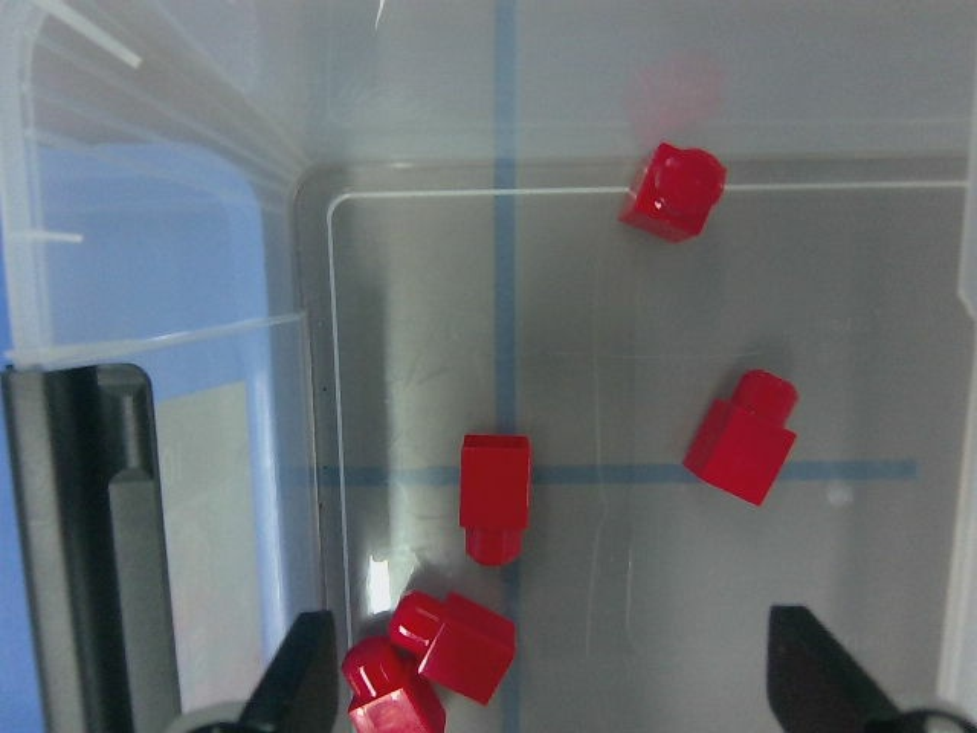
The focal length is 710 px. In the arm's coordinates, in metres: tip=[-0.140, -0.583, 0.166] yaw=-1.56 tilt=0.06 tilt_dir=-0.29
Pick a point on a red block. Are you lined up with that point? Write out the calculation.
Red block: at (495, 490)
Going straight down, the gripper lands at: (517, 478)
Offset right in the picture ≈ -0.009 m
Offset up in the picture ≈ -0.006 m
Picture right, in the arm's axes = (cos(yaw), sin(yaw)) = (cos(-1.56), sin(-1.56)) = (0.011, -1.000)
Picture up, in the arm's axes = (-sin(yaw), cos(yaw)) = (1.000, 0.011)
Move = offset right × picture right + offset up × picture up = -0.009 × (0.011, -1.000) + (-0.006) × (1.000, 0.011) = (-0.006, 0.009) m
Target = tip + move = (-0.140, -0.583) + (-0.006, 0.009) = (-0.146, -0.574) m
Length of the move = √((-0.006)² + 0.009²) = 0.011 m
Lined up (within 0.02 m)? 0.011 < 0.02, so yes
